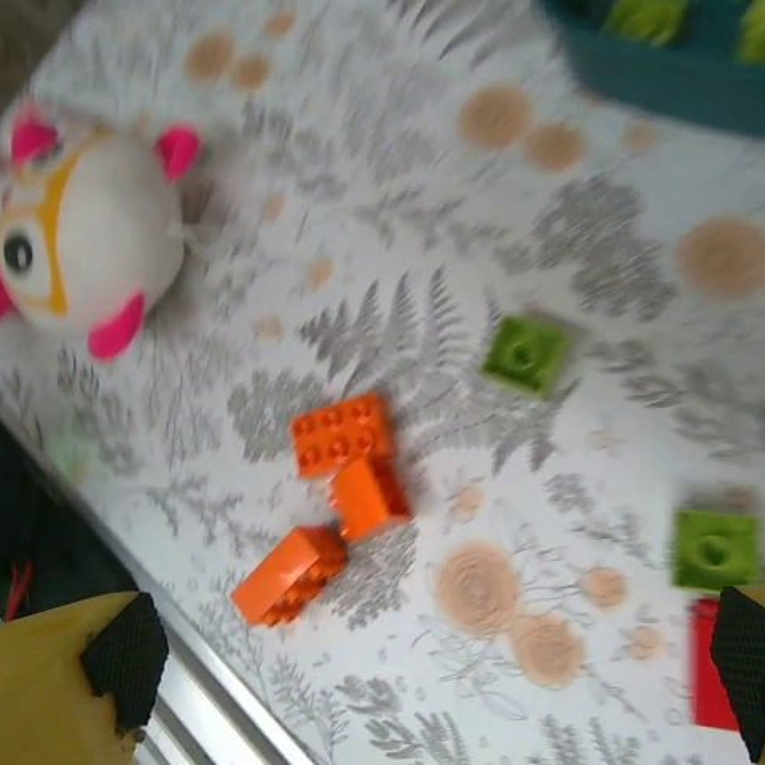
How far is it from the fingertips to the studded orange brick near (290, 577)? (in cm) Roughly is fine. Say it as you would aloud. twenty-one centimetres
